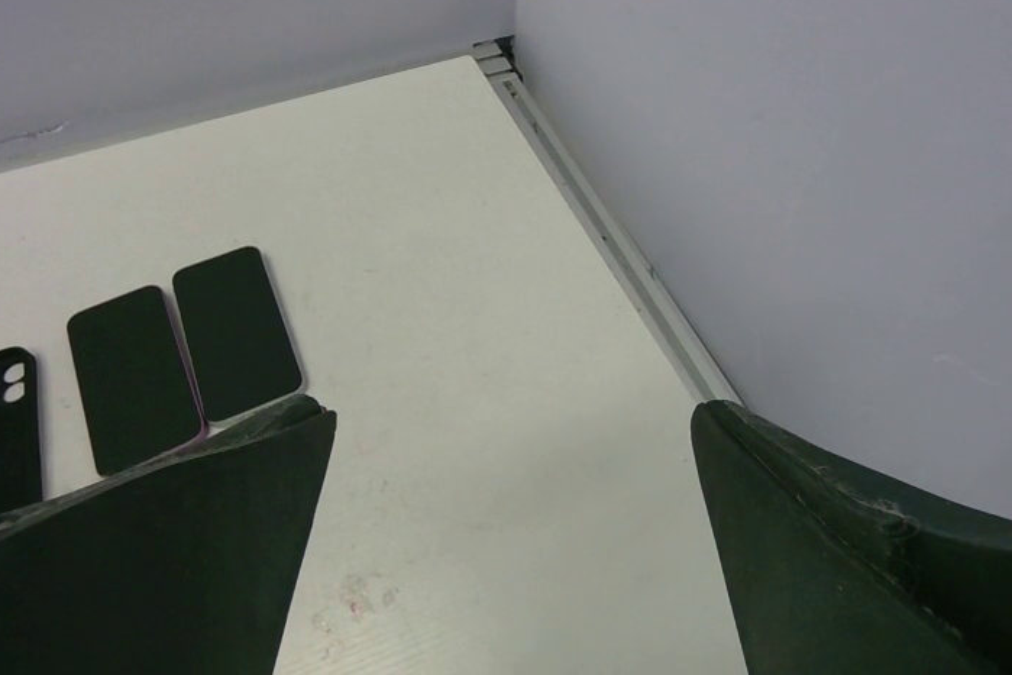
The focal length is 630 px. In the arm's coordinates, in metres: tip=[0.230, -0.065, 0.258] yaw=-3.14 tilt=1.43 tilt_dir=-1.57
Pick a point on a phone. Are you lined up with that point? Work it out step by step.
Phone: pixel (135, 386)
Where the gripper would land, going straight down: (512, 593)
Error right in the picture ≈ -0.269 m
Error up in the picture ≈ 0.134 m
Picture right, in the arm's axes = (cos(yaw), sin(yaw)) = (cos(-3.14), sin(-3.14)) = (-1.000, -0.002)
Picture up, in the arm's axes = (-sin(yaw), cos(yaw)) = (0.002, -1.000)
Move = error right · picture right + error up · picture up = -0.269 · (-1.000, -0.002) + 0.134 · (0.002, -1.000) = (0.269, -0.133) m
Goal = tip + move = (0.230, -0.065) + (0.269, -0.133) = (0.499, -0.198) m
Length of the move = √(0.269² + (-0.133)²) = 0.300 m
Lined up (within 0.02 m)? 0.300 ≥ 0.02, so no
